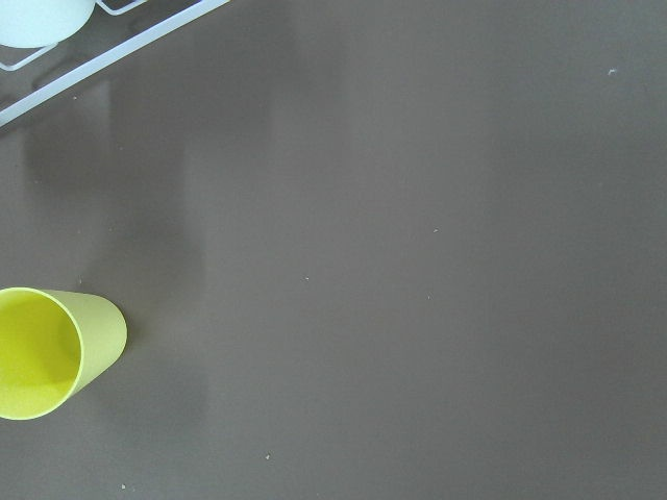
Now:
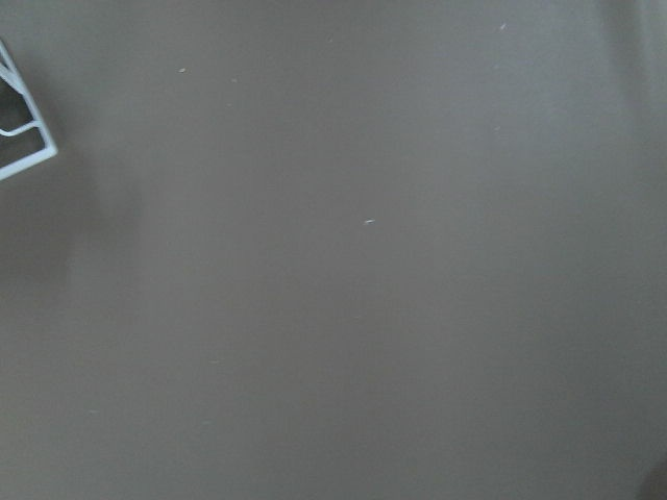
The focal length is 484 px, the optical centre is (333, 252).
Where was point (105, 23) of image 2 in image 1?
out of view
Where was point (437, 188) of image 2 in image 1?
[661, 44]
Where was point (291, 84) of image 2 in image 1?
out of view
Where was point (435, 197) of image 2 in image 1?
[658, 55]
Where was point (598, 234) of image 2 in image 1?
out of view
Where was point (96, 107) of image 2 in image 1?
out of view
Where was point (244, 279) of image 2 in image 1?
[424, 143]
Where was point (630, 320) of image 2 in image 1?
out of view
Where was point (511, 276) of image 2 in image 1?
out of view
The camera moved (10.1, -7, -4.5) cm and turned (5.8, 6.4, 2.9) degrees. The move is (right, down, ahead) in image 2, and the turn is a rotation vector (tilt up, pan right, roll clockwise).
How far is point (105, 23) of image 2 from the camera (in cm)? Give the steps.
In image 1: out of view, so can't triangulate
Depth: about 43.5 cm
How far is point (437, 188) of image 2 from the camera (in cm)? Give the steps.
In image 1: (661, 44)
Lens distortion: small
Without the rotation = (661, 44) rotated by (-5.8, -6.4, -2.9) degrees = (569, 97)
Disparity in x = 569 - 437 = 132 px
Pixels from centre = 569 - 333 = 236 px
Depth = (focal length * move right - pixels from centre * move ahead) / disparity = (484 * 10.1 - 236 * (-4.5)) / 132 = (4888.4 - (-1062)) / 132 = 5950.4 / 132 = 45.1 cm
